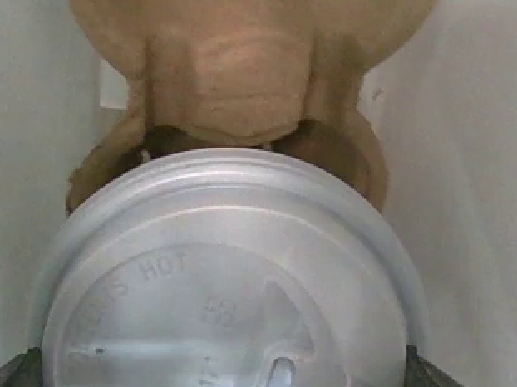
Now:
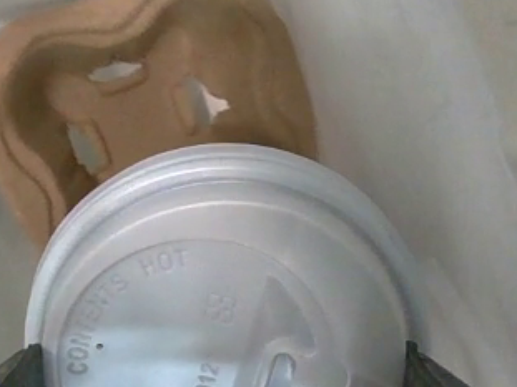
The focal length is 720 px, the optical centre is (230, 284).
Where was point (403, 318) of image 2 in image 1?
moved
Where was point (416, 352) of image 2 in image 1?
on the gripper
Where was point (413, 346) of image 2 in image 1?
on the gripper
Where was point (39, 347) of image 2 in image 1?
on the gripper
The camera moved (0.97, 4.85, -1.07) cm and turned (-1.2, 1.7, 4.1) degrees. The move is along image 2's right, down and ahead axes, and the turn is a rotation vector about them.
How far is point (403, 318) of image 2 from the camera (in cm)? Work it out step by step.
Same point in image 1: it moved, so can't triangulate
Estimated depth ≈ 14.0 cm
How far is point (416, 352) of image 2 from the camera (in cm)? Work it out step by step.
Same point in image 1: it moves with the camera, so can't triangulate
Estimated depth ≈ 14.0 cm
